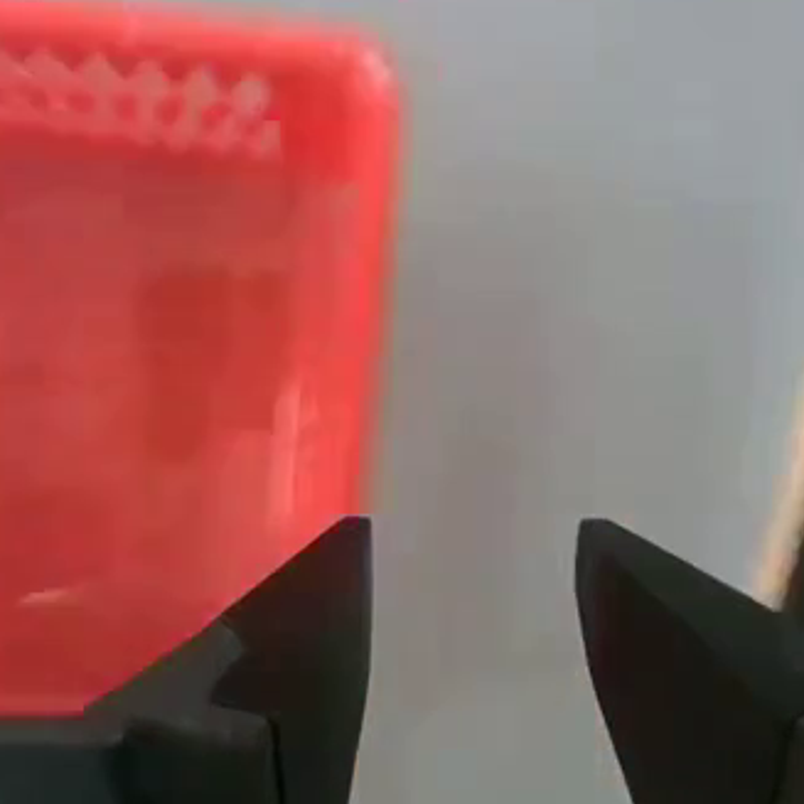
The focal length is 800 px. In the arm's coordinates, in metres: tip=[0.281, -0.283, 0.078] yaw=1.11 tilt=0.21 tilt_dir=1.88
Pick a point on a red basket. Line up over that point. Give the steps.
Red basket: pixel (1, 212)
Spot straight below the gripper: (402, 431)
Offset right in the picture ≈ -0.082 m
Offset up in the picture ≈ 0.049 m
Picture right, in the arm's axes = (cos(yaw), sin(yaw)) = (cos(1.11), sin(1.11)) = (0.445, 0.896)
Picture up, in the arm's axes = (-sin(yaw), cos(yaw)) = (-0.896, 0.445)
Move = offset right · picture right + offset up · picture up = -0.082 · (0.445, 0.896) + 0.049 · (-0.896, 0.445) = (-0.080, -0.052) m
Target = tip + move = (0.281, -0.283) + (-0.080, -0.052) = (0.201, -0.335) m
Distance to move = √((-0.080)² + (-0.052)²) = 0.095 m
Lined up to begin with (within 0.02 m)? 0.095 ≥ 0.02, so no
